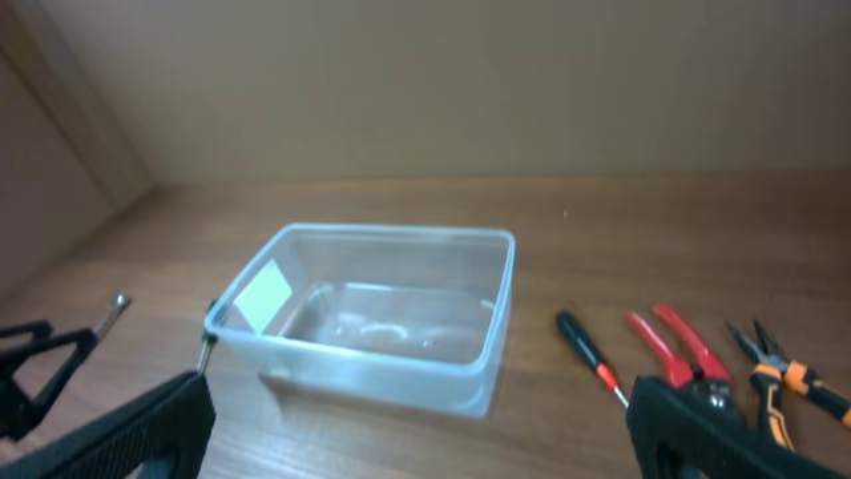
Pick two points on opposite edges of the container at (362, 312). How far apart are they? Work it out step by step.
Physical size ≈ 19.5 cm
Edges: (344, 392), (374, 225)
Apparent size = sqrt((374 - 344)^2 + (392 - 225)^2) = 170 px
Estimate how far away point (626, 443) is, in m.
0.369
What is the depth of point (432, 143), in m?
0.756
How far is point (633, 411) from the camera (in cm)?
9.3
